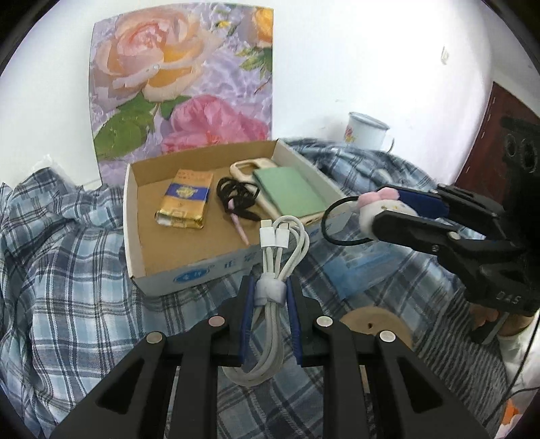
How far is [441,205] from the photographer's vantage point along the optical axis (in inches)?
4.46

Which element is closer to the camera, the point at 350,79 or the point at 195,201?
the point at 195,201

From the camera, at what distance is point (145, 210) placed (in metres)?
0.22

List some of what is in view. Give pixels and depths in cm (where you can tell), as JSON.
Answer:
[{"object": "white enamel mug", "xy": [367, 131], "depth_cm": 38.6}, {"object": "gold packet", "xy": [184, 203], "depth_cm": 21.6}, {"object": "toy", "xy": [377, 206], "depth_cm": 11.4}, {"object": "blue plaid cloth", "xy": [67, 269]}, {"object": "open cardboard box", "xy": [189, 273], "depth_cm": 15.1}, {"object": "coiled white charging cable", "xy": [276, 266]}]

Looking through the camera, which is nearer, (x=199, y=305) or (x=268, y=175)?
(x=199, y=305)

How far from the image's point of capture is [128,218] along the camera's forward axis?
0.17m

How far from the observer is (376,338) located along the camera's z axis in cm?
6.6

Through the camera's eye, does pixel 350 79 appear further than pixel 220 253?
Yes

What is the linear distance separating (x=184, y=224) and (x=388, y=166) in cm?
43.7

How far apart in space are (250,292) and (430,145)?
132.7 centimetres

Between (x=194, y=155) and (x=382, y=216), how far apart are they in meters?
0.26

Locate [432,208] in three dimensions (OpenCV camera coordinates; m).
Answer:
(0.119, -0.014, 0.117)

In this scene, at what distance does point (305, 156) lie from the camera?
1.116ft

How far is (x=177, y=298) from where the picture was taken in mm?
165

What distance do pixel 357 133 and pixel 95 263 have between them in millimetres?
517

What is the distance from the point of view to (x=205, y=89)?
0.25 meters

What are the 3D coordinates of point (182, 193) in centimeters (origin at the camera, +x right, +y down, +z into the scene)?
(-10.2, -4.0, 22.4)

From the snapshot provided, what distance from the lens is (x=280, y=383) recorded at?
0.409ft
